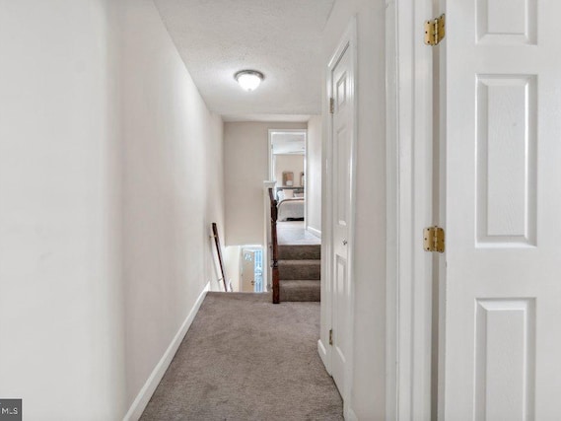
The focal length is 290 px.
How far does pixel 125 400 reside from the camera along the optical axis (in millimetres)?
1404

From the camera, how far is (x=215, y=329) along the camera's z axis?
266cm

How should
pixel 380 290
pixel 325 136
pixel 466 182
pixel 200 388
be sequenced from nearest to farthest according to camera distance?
pixel 466 182, pixel 380 290, pixel 200 388, pixel 325 136

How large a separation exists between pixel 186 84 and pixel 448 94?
2.49 metres

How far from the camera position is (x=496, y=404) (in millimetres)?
1074

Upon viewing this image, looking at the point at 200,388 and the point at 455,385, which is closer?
the point at 455,385

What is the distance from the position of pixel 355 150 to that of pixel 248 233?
15.2ft

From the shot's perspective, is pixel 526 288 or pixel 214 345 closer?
pixel 526 288

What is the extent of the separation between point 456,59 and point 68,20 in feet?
4.50

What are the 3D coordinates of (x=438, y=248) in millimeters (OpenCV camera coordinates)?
(566, 138, 1077)

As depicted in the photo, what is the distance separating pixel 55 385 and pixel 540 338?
1.66 metres

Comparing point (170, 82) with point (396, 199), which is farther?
point (170, 82)

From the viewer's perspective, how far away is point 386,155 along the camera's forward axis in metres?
1.18

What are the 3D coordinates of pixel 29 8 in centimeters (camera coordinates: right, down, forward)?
(-74, -60, 83)

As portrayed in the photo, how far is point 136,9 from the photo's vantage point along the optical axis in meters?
1.59

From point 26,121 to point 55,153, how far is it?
14cm

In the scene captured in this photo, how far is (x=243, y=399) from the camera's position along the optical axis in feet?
5.60

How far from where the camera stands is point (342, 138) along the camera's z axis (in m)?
1.77

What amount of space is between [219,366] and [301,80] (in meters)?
2.83

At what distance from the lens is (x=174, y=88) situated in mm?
2383

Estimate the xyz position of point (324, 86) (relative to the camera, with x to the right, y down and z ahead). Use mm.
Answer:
(326, -922, 2187)

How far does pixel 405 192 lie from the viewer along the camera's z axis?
43.4 inches

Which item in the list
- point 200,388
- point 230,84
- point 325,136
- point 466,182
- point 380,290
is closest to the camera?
point 466,182
